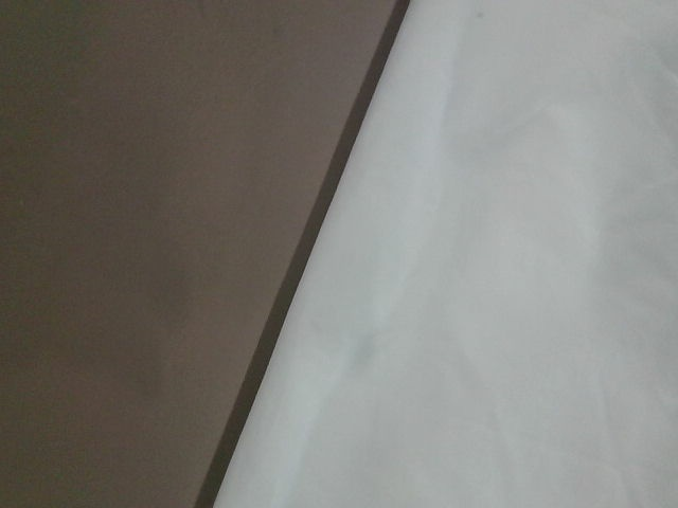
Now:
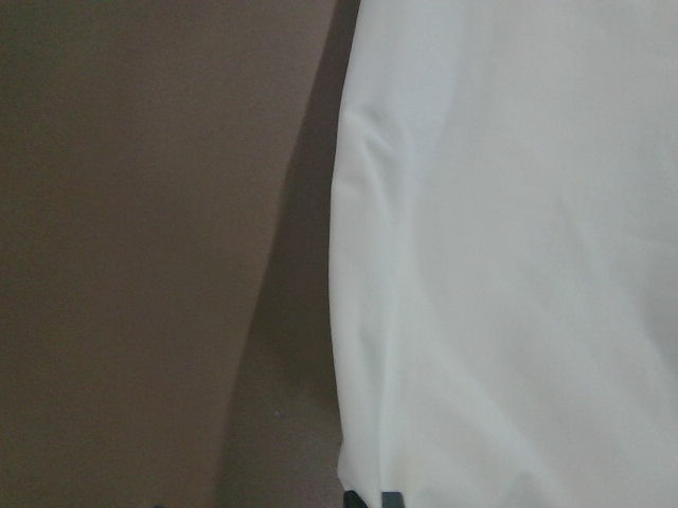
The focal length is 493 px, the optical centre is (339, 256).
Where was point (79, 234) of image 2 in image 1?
out of view
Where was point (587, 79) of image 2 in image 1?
[524, 331]
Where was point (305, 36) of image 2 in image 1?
[252, 278]
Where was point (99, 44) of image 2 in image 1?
[27, 279]
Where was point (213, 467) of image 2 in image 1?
out of view
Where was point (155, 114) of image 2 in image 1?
[81, 356]
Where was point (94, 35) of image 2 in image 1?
[24, 269]
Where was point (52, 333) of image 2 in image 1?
out of view
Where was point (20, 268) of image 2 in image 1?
out of view
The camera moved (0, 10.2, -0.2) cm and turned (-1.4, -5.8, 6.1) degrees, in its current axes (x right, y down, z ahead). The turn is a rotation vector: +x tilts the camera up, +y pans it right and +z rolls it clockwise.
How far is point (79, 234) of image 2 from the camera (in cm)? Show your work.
Same point in image 1: out of view, so can't triangulate
Depth ~ 19.8 cm
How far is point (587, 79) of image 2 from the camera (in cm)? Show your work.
Same point in image 1: (524, 331)
Lens distortion: small
With the camera's turn undone = (524, 331) rotated by (1.4, 5.8, -6.1) degrees = (589, 298)
Shift in y = 298 - 79 = 219 px
Pixels from centre = 298 - 256 = 42 px
Depth = (focal length * move down - pixels from centre * move ahead) / shift = (493 * 10.2 - 42 * (-0.2)) / 219 = (5028.6 - (-8.4)) / 219 = 5037 / 219 = 23.0 cm
